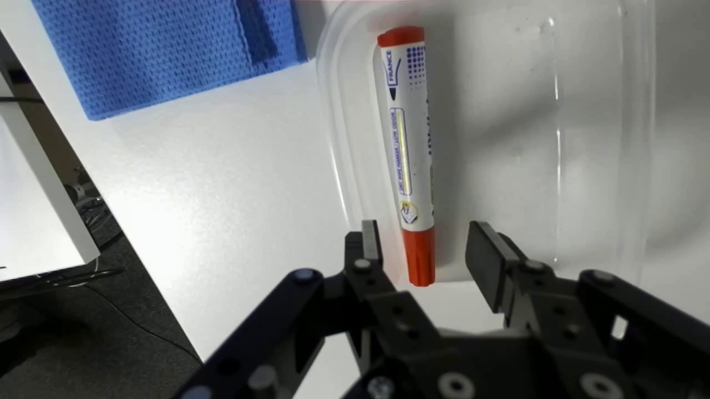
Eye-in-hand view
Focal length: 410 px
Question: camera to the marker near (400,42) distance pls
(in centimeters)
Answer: 17.8 centimeters

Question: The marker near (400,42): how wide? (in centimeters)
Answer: 1.9 centimeters

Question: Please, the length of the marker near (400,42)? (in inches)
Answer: 5.4 inches

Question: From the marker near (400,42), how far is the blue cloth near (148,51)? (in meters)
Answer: 0.131 meters

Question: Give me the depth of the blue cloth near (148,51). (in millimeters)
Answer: 211 millimeters

